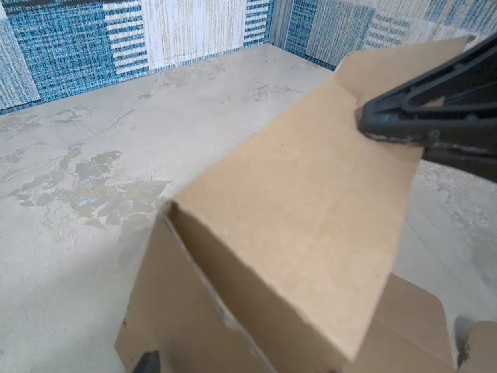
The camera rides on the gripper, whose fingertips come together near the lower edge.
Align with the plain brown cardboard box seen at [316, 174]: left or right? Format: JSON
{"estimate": "right"}

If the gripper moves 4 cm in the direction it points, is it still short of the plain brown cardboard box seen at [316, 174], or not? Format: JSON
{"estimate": false}

